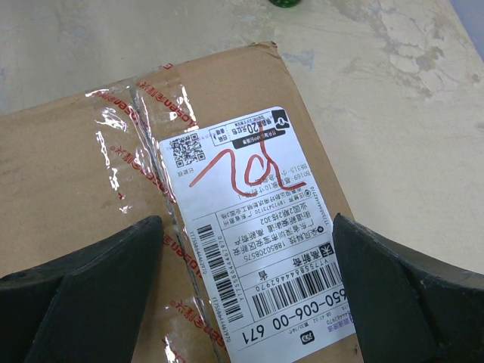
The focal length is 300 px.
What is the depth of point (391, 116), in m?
0.39
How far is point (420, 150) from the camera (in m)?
0.38
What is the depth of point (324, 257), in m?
0.16
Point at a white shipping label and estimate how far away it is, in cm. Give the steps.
Location: (255, 215)
Edges: (198, 261), (329, 216)
Span in pixels = sqrt((329 - 198)**2 + (261 - 216)**2) = 139 px
True span ~ 7.3 cm
Depth = focal length * true span / span in pixels = 300 * 7.3 / 139 = 15.8 cm
